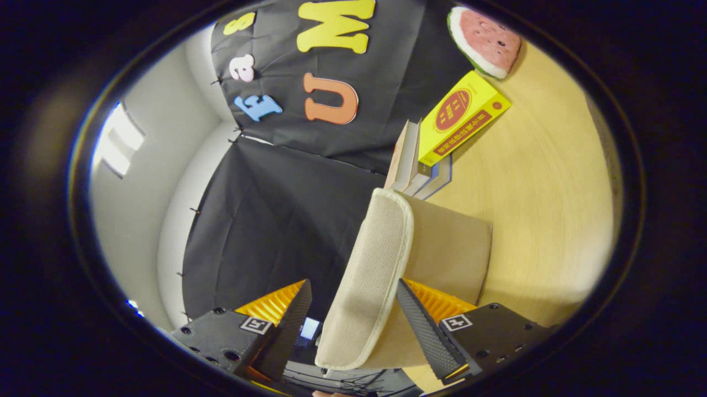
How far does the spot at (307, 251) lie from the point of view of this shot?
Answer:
1013 millimetres
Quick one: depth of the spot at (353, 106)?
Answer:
725 millimetres
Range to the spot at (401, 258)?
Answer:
140 millimetres
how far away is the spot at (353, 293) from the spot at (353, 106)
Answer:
846 millimetres
